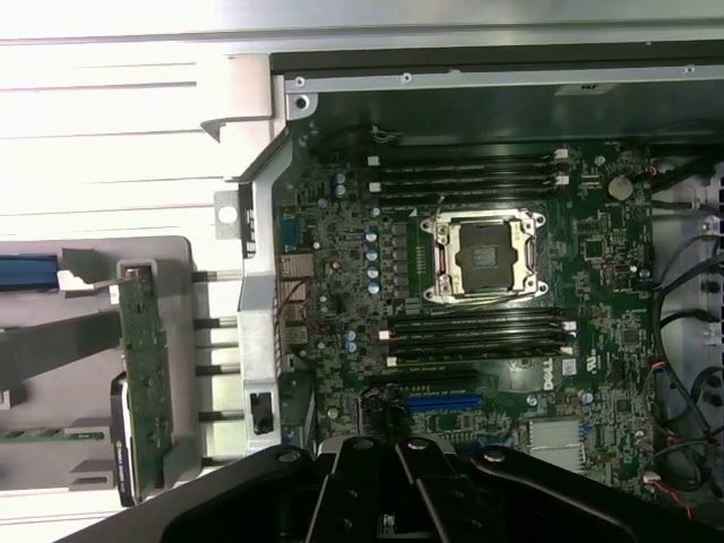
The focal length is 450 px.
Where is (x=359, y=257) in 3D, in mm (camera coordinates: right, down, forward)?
(-1, -15, 358)

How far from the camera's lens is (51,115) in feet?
1.197

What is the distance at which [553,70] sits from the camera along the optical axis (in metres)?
0.211

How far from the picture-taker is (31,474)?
1.206ft

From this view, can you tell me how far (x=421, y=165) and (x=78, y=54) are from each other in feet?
0.973

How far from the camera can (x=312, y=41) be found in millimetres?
366

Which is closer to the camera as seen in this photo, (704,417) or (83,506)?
(704,417)

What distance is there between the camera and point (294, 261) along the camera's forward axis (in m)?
0.327

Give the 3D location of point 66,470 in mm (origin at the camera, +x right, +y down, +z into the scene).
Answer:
(-247, 162, 368)

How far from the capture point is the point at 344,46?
36.6cm

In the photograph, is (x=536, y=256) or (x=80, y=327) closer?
(x=80, y=327)

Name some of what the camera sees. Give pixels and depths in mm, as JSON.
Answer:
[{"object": "motherboard", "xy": [475, 375], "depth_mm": 362}, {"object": "holder", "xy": [57, 351], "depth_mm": 288}, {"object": "case", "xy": [257, 339], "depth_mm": 208}, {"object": "green gpu", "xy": [144, 368], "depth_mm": 312}]

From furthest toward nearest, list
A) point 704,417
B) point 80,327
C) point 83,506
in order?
point 83,506, point 704,417, point 80,327

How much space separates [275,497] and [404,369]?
0.901 ft

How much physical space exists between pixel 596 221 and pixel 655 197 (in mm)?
64

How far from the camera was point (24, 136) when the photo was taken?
0.365 m

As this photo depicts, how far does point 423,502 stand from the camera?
0.084 m

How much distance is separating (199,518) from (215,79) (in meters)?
0.187
